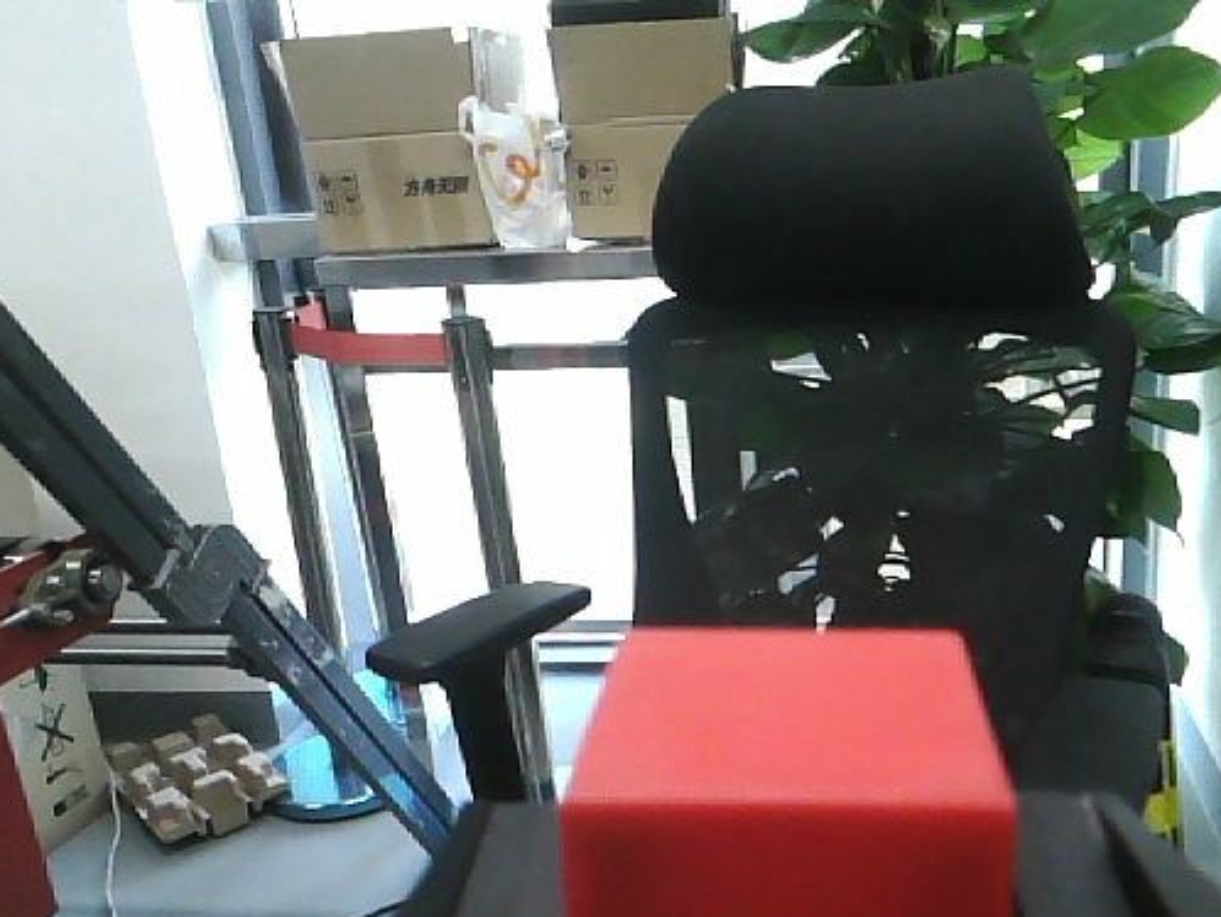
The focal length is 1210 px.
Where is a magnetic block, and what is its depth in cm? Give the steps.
Location: (785, 883)
Edges: (564, 898), (1012, 902)
Span in pixels = √((1012 − 564)² + (902 − 898)²) = 448 px
True span ≈ 3.0 cm
Depth = focal length × true span / span in pixels = 1210 × 3.0 / 448 = 8.1 cm
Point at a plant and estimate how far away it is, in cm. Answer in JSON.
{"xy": [1158, 94], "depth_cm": 161.1}
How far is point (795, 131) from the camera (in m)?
1.012
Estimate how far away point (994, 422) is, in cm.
103.2
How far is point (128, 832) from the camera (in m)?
2.063
